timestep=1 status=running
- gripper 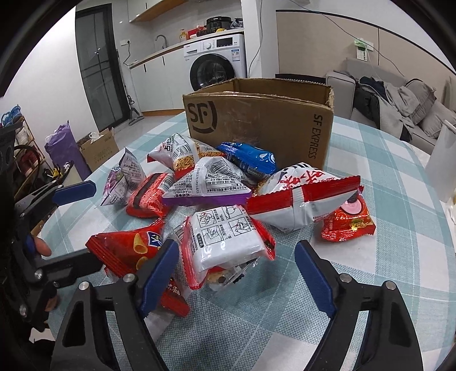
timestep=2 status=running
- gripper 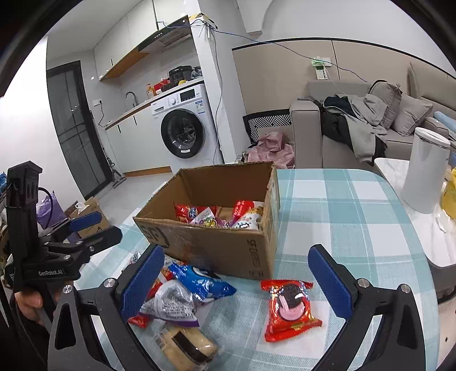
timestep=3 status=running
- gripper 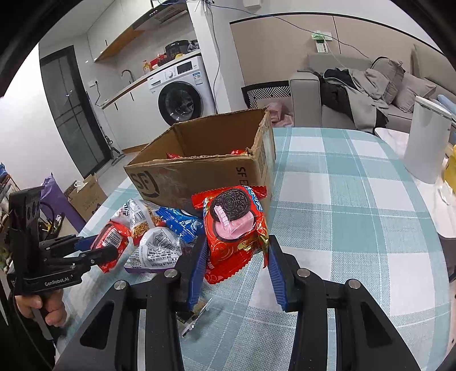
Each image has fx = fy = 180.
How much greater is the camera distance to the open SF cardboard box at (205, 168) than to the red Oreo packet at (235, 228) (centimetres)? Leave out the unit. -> 6.2
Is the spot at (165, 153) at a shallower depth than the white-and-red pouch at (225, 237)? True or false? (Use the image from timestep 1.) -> false
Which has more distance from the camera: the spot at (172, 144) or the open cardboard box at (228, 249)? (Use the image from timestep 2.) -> spot at (172, 144)
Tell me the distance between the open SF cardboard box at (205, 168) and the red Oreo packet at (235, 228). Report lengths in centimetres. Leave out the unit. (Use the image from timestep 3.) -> 8.5
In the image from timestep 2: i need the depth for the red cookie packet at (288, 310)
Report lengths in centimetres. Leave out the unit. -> 15.6
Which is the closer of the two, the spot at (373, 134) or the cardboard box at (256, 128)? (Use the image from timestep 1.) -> cardboard box at (256, 128)
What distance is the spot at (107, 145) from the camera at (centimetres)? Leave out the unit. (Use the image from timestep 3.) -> 203.4
